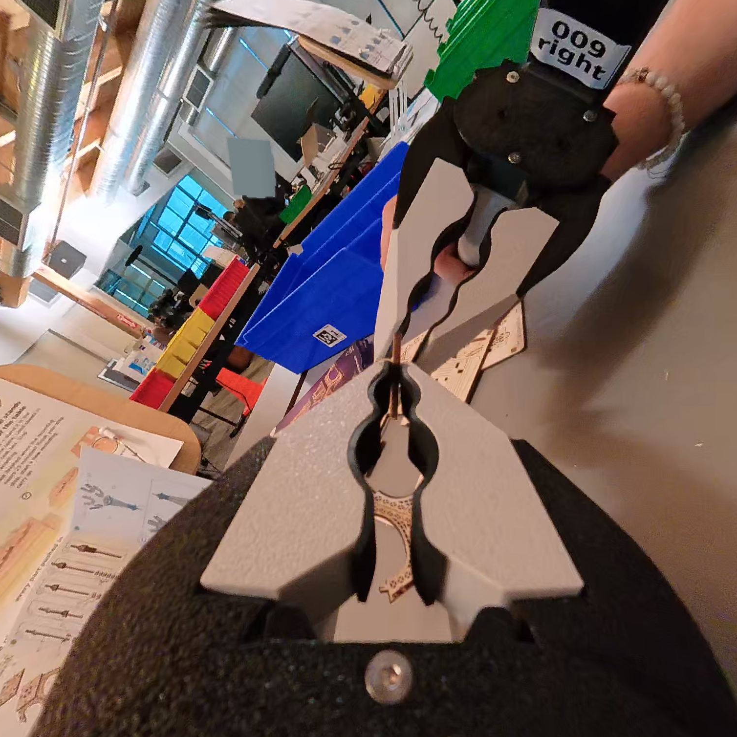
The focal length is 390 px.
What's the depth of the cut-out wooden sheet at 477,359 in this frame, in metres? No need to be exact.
0.29

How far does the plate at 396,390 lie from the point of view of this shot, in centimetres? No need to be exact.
13

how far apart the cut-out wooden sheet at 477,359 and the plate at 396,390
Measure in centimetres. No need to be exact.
18

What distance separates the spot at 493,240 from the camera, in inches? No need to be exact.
7

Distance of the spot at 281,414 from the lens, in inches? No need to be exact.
23

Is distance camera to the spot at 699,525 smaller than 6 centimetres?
No

